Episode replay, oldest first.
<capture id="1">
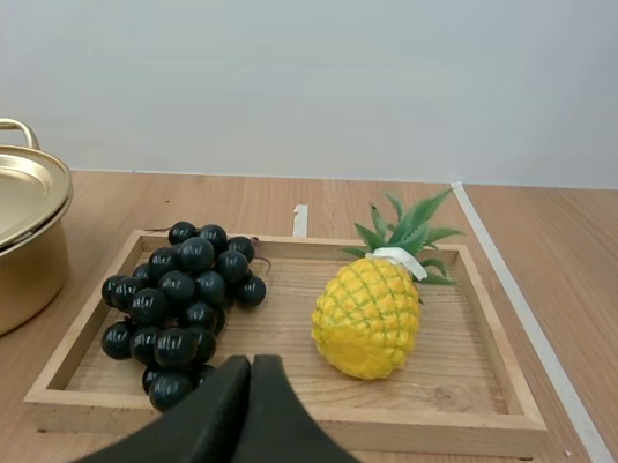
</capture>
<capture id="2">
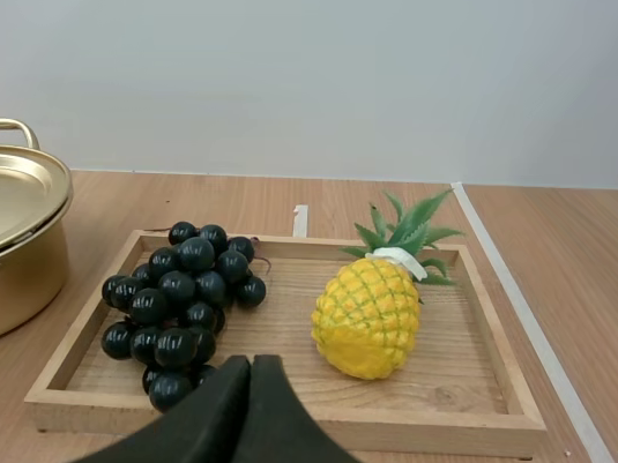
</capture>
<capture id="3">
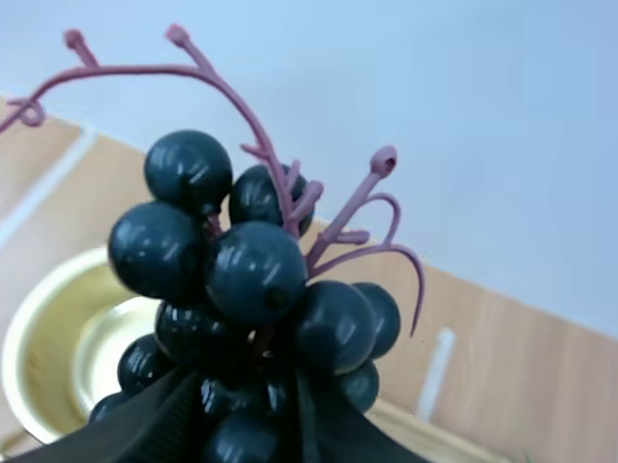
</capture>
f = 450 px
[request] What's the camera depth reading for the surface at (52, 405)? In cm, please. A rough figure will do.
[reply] 33 centimeters
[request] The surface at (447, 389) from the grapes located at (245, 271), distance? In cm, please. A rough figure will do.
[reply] 34 centimeters
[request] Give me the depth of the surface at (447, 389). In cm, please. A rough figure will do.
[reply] 38 centimeters
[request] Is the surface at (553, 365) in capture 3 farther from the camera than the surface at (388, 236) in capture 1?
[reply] yes
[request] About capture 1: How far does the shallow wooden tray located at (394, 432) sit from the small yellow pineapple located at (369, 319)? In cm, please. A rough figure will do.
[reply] 6 centimeters
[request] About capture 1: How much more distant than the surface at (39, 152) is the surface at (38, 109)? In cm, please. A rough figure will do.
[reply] 11 centimeters
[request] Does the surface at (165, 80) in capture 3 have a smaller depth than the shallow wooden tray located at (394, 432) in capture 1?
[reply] no
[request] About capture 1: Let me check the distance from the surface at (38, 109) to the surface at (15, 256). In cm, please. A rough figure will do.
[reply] 26 centimeters
